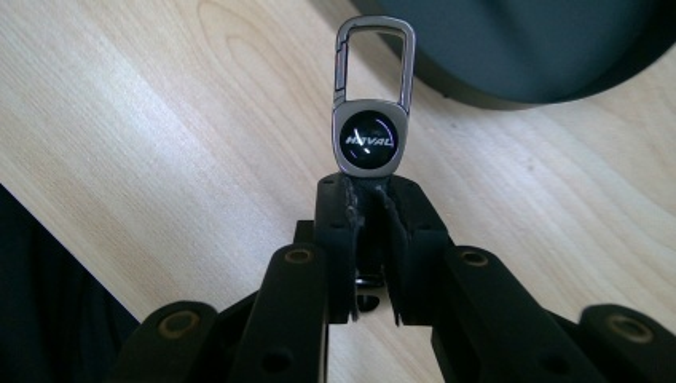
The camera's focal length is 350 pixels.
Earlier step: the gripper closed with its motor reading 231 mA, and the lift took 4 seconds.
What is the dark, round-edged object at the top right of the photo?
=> A dark round container, perhaps a pan
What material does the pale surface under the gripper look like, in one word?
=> Wood
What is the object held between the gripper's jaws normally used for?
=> Holding keys
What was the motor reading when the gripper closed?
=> 231 mA
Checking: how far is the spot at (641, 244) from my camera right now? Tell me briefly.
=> The range from the camera to the spot at (641, 244) is 0.190 m.
